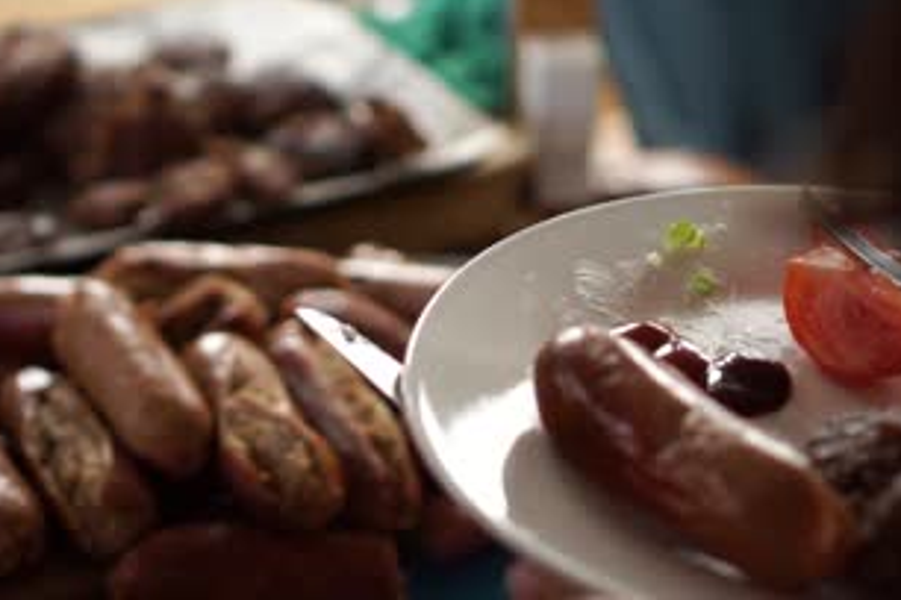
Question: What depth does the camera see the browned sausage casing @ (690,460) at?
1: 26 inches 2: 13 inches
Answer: 1

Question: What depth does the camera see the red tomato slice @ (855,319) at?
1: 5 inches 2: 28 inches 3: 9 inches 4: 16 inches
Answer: 2

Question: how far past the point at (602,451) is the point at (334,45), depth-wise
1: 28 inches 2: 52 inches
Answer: 1

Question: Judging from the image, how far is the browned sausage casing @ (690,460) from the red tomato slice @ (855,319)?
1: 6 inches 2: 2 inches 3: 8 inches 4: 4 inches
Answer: 4

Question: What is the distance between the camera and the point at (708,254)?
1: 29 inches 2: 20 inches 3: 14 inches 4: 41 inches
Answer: 1

